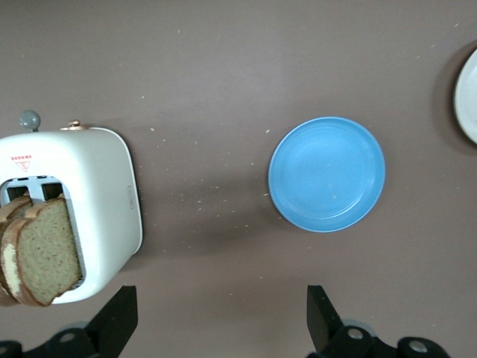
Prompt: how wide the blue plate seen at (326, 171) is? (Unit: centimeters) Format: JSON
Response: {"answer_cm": 19.9}

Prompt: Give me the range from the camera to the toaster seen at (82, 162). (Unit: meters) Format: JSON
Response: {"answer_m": 0.345}

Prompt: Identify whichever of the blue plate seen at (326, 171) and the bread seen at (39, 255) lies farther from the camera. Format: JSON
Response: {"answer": "blue plate"}

